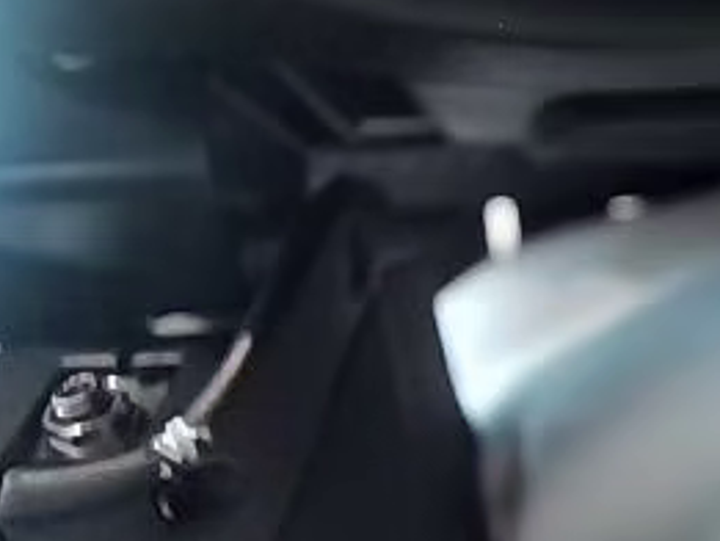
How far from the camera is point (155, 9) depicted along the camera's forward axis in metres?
0.059

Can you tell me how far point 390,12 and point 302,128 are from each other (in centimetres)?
1.5

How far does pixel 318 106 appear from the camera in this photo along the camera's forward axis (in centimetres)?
6.8

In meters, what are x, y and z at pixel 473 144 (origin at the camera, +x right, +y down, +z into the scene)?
(0.010, -0.011, 0.076)

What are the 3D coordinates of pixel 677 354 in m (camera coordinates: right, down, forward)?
(0.036, 0.009, 0.091)

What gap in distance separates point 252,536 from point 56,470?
0.50 inches

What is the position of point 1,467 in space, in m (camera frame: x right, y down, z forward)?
(-0.022, 0.013, 0.059)

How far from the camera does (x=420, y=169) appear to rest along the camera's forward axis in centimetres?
7.6

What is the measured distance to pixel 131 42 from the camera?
0.205 ft

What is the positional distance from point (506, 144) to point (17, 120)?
0.037m

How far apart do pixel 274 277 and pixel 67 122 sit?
0.017m

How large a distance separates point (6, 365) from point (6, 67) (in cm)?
2.1

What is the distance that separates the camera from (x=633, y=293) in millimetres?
100

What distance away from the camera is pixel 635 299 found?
0.100m

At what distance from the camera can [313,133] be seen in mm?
69

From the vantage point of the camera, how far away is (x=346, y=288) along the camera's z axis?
66 millimetres

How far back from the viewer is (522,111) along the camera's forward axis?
0.070 m
